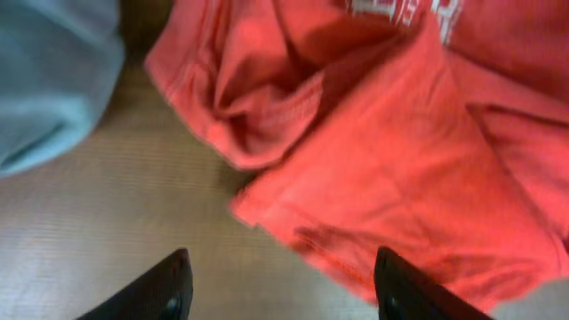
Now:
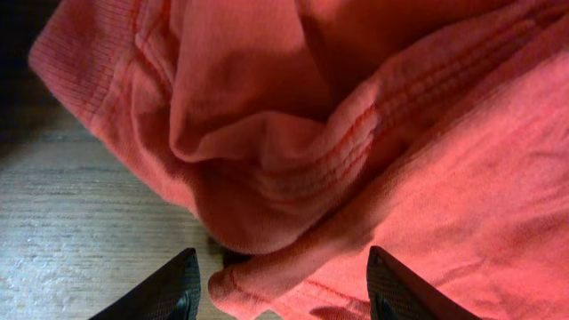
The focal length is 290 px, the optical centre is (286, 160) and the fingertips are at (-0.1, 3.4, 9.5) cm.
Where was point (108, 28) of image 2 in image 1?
[184, 46]
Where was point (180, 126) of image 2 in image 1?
[220, 96]
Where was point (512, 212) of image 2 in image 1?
[411, 157]
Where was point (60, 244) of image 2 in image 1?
[149, 174]
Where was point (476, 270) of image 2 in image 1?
[401, 203]
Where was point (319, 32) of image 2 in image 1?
[294, 49]
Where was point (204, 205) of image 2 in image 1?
[231, 141]
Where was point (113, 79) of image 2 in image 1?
[185, 73]
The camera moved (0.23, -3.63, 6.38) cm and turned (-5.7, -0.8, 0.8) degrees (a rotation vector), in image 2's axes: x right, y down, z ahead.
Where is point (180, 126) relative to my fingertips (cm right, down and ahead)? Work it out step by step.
Match in image 1: (220, 96)
Lens distortion: small
Without the rotation = (220, 96) rotated by (5.7, 0.8, -0.8) degrees = (221, 66)
Disparity in y = 66 - 126 = -60 px
Pixels from centre = 66 - 160 = -94 px
Depth = (focal length × move down - pixels from centre × move ahead) / disparity = (290 × (-3.63) - (-94) × 6.38) / (-60) = (-1052.7 - (-599.72)) / (-60) = -452.98 / (-60) = 7.5 cm
Right of the camera = (x - centre x) × depth / focal length = (180 - 286) × 7.5 / 290 = -2.7 cm
Down from the camera = (y - centre y) × depth / focal length = (126 - 160) × 7.5 / 290 = -0.9 cm
From the fingertips = (right, down, depth) - fingertips = (-2.7, -0.9, 7.5) - (-0.1, 3.4, 9.5) = (-2.6, -4.3, -2.0) cm
Is that point where the fingertips would close? no
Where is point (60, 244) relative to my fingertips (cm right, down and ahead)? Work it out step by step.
Match in image 1: (149, 174)
Lens distortion: small
Without the rotation = (149, 174) rotated by (5.7, 0.8, -0.8) degrees = (154, 147)
Disparity in y = 147 - 244 = -97 px
Pixels from centre = 147 - 160 = -13 px
Depth = (focal length × move down - pixels from centre × move ahead) / disparity = (290 × (-3.63) - (-13) × 6.38) / (-97) = (-1052.7 - (-82.94)) / (-97) = -969.76 / (-97) = 10.0 cm
Right of the camera = (x - centre x) × depth / focal length = (60 - 286) × 10.0 / 290 = -7.8 cm
Down from the camera = (y - centre y) × depth / focal length = (244 - 160) × 10.0 / 290 = 2.9 cm
From the fingertips = (right, down, depth) - fingertips = (-7.8, 2.9, 10.0) - (-0.1, 3.4, 9.5) = (-7.7, -0.5, 0.5) cm
Is that point where the fingertips would close? no
